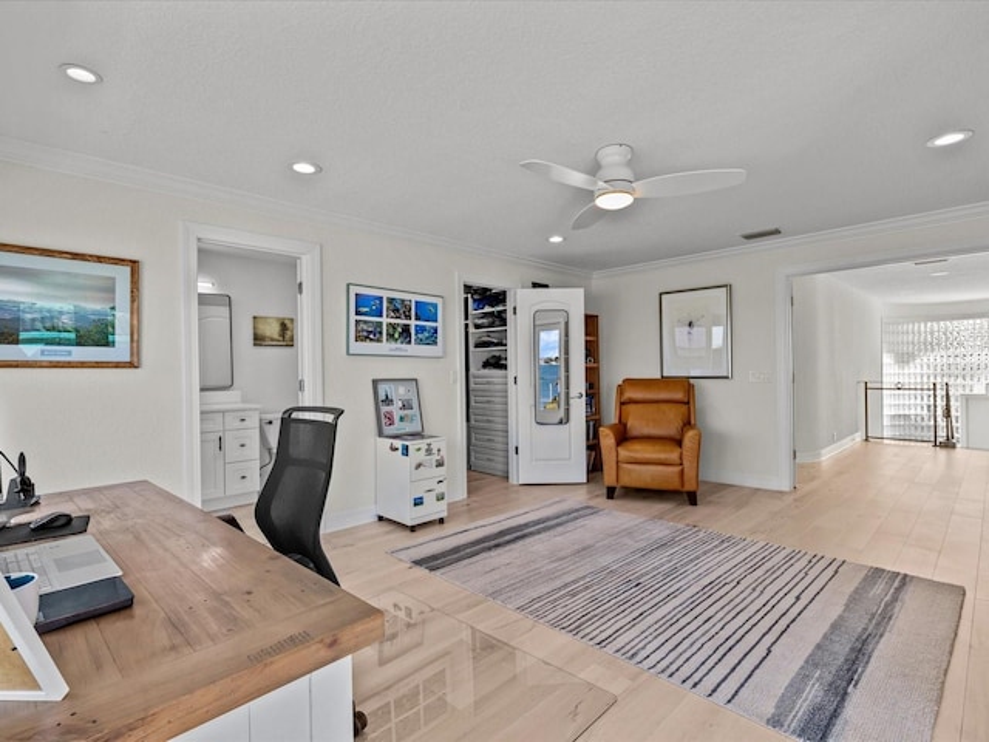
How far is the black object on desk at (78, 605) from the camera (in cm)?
90.4
